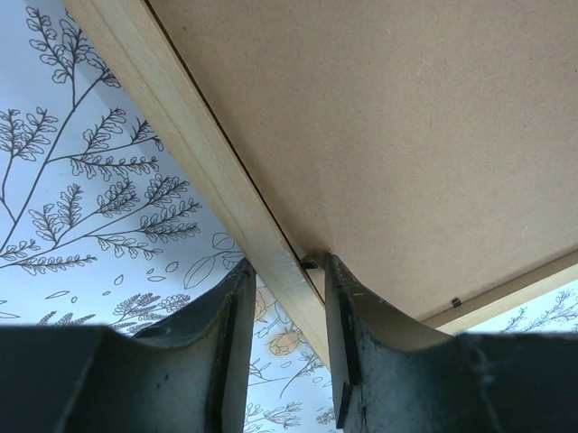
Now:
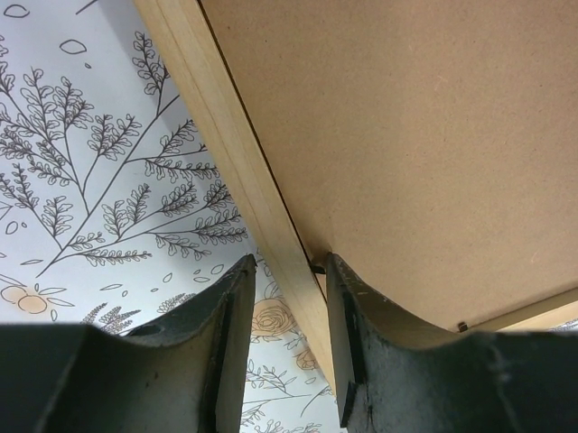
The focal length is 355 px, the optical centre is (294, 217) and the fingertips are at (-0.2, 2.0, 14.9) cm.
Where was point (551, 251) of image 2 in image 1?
[542, 223]
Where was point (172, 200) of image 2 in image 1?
[110, 200]
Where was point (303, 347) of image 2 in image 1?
[275, 334]
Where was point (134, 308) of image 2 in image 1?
[87, 313]
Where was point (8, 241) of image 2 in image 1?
out of view
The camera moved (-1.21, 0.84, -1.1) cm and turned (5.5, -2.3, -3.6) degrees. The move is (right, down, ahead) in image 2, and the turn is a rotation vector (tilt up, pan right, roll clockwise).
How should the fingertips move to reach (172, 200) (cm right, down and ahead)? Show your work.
Same point in image 1: (110, 200)
Lens distortion: small
Without the rotation = (110, 200) rotated by (-5.5, 2.3, 3.6) degrees = (128, 223)
Shift in x = 128 - 172 = -44 px
Pixels from centre = 128 - 294 = -166 px
Depth = (focal length * move right - pixels from centre * move ahead) / shift = (355 * (-1.21) - (-166) * (-1.1)) / (-44) = (-429.55 - 182.6) / (-44) = -612.15 / (-44) = 13.9 cm
Right of the camera = (x - centre x) * depth / focal length = (172 - 294) * 13.9 / 355 = -4.8 cm
Down from the camera = (y - centre y) * depth / focal length = (200 - 217) * 13.9 / 355 = -0.7 cm
From the fingertips = (right, down, depth) - fingertips = (-4.8, -0.7, 13.9) - (-0.2, 2.0, 14.9) = (-4.6, -2.7, -1.0) cm
Between the fingers? no
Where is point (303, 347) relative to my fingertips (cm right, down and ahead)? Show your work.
Same point in image 1: (275, 334)
Lens distortion: small
Without the rotation = (275, 334) rotated by (-5.5, 2.3, 3.6) degrees = (280, 372)
Shift in y = 372 - 347 = 25 px
Pixels from centre = 372 - 217 = 155 px
Depth = (focal length * move down - pixels from centre * move ahead) / shift = (355 * 0.84 - 155 * (-1.1)) / 25 = (298.2 - (-170.5)) / 25 = 468.7 / 25 = 18.7 cm
Right of the camera = (x - centre x) * depth / focal length = (303 - 294) * 18.7 / 355 = 0.5 cm
Down from the camera = (y - centre y) * depth / focal length = (347 - 217) * 18.7 / 355 = 6.8 cm
From the fingertips = (right, down, depth) - fingertips = (0.5, 6.8, 18.7) - (-0.2, 2.0, 14.9) = (0.7, 4.8, 3.8) cm
Between the fingers? no
